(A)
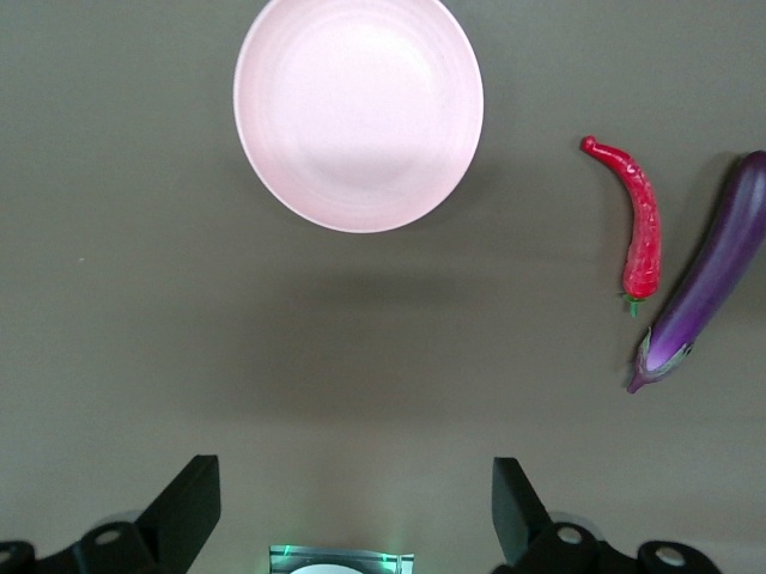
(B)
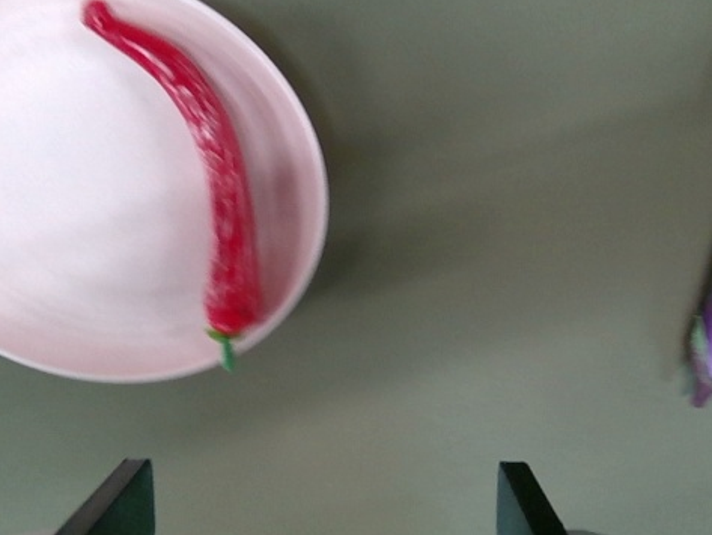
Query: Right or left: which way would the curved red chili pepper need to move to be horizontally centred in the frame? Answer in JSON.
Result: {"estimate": "right"}
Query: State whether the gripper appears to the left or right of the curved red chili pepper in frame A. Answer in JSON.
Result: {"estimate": "left"}
